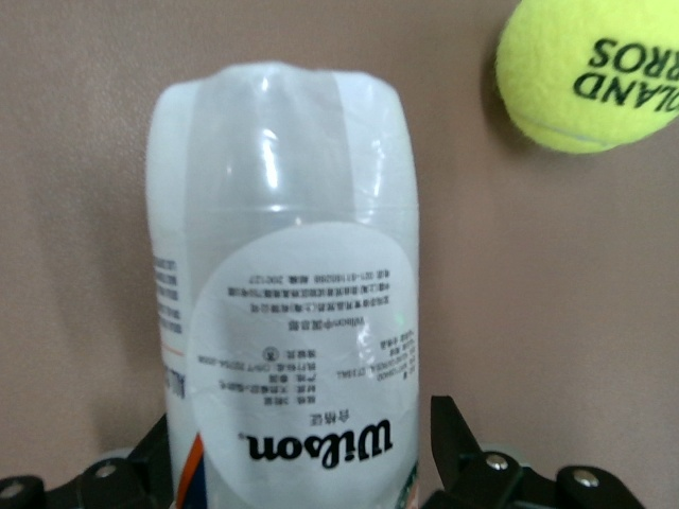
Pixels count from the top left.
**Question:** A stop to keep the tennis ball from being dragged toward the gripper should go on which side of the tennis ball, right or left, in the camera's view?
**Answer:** left

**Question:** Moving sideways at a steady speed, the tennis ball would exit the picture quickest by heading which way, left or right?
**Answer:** right

